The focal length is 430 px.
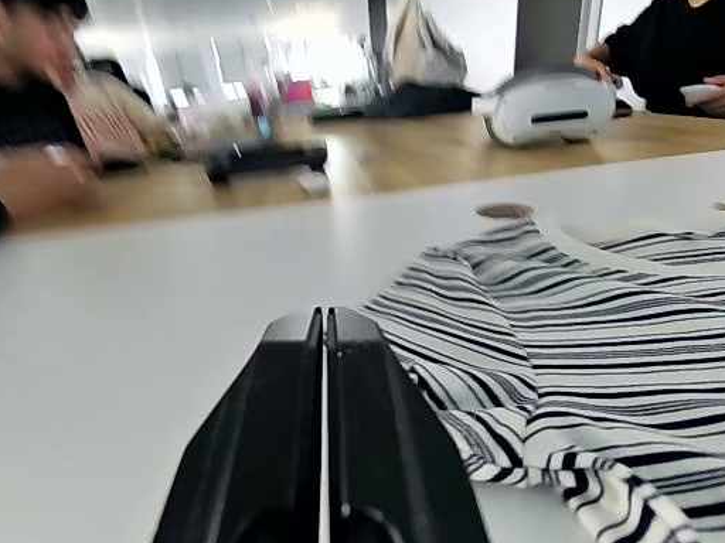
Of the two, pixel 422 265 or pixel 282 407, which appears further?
pixel 422 265

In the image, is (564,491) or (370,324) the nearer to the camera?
(370,324)

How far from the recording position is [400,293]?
0.883 feet

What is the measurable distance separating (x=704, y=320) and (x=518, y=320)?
0.085m

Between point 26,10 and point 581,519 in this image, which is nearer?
point 581,519

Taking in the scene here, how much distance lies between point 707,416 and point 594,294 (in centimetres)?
9.4

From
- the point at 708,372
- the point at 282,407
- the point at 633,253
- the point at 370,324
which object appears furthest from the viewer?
the point at 633,253

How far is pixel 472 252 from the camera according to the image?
31.7cm

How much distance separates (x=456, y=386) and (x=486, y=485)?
0.051m

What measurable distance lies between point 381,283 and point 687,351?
0.159 metres

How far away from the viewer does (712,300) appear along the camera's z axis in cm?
23.5

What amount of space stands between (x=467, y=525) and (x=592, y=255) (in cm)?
28.6

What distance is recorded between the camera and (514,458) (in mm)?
151

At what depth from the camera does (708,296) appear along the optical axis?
0.783 ft

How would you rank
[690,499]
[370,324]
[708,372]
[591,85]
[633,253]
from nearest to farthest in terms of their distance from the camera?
[370,324] < [690,499] < [708,372] < [633,253] < [591,85]

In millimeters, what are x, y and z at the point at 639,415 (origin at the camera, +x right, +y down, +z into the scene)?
(106, 56, 169)

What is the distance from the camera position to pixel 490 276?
0.281m

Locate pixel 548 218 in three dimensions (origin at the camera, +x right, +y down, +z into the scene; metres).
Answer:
(0.151, -0.042, 0.362)

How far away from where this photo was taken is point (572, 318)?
23.1 cm

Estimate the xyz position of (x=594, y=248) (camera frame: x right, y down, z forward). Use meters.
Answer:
(0.158, -0.015, 0.305)

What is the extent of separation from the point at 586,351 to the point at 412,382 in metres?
0.167

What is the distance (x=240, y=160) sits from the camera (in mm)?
644

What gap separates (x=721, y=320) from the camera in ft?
0.717
